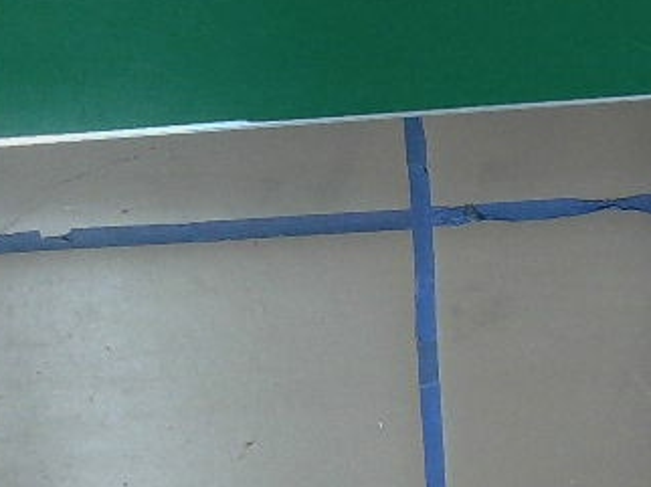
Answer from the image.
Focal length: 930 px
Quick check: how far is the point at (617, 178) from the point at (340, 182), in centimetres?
13.7 cm
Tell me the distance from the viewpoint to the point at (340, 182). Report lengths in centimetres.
46.4 cm
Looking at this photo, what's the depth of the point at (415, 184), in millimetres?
461 mm
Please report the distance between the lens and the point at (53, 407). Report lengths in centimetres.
48.6 cm
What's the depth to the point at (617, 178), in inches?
17.8 in
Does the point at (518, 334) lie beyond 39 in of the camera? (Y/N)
N
